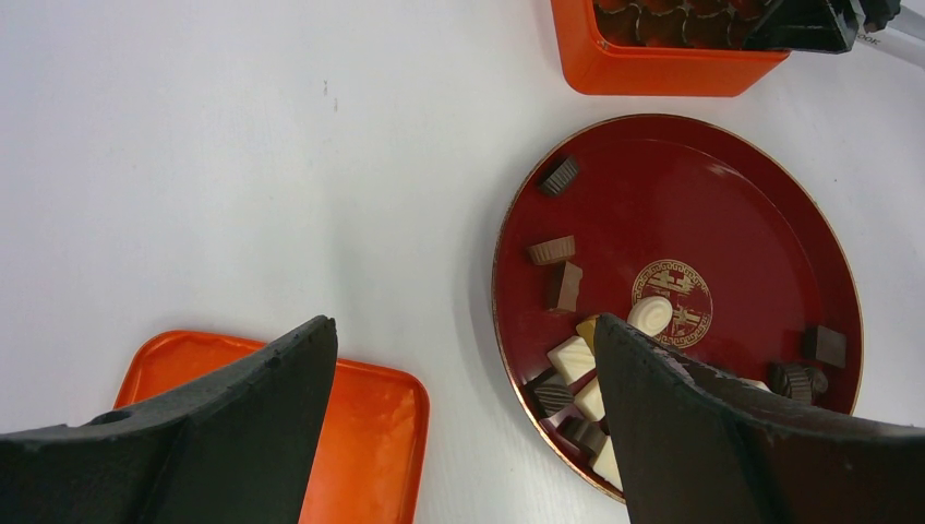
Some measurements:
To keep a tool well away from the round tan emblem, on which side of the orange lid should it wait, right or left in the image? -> left
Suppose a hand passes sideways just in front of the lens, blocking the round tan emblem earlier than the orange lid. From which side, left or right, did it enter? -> right
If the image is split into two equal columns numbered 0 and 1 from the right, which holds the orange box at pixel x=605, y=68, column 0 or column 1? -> column 0
